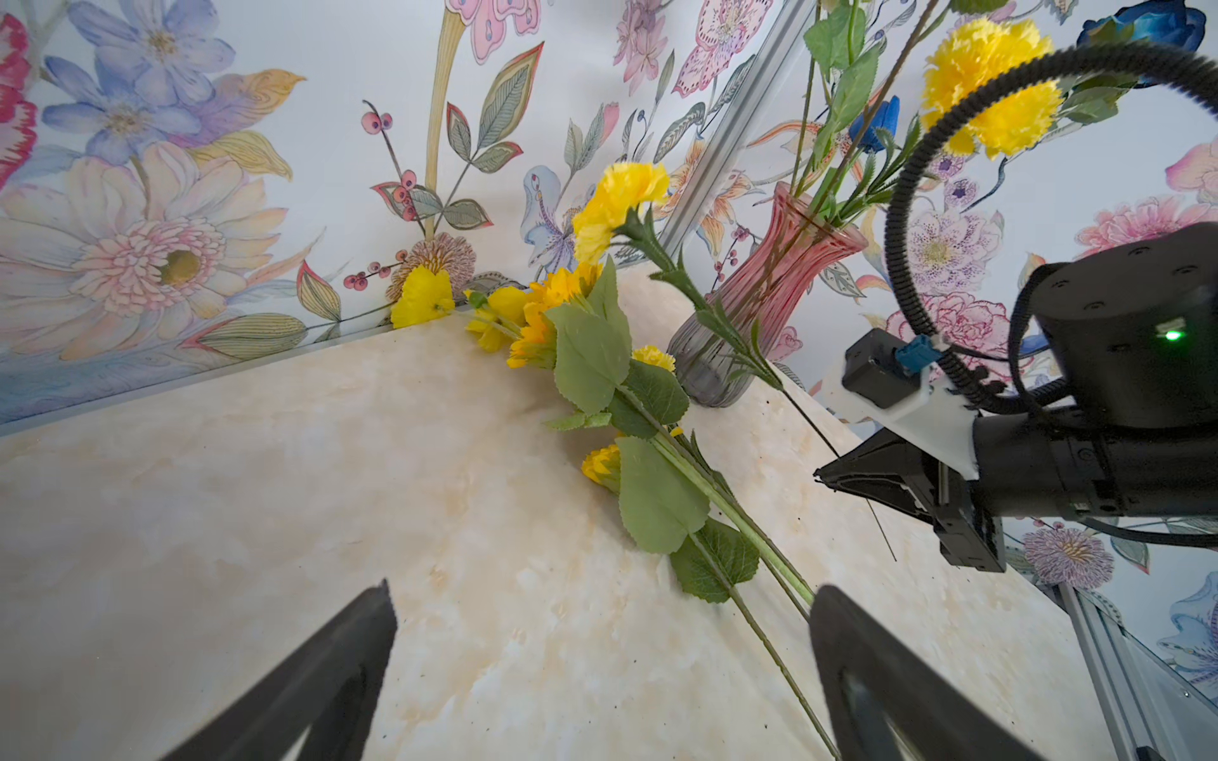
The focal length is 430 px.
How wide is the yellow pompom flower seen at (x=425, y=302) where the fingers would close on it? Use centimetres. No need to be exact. 5 centimetres.
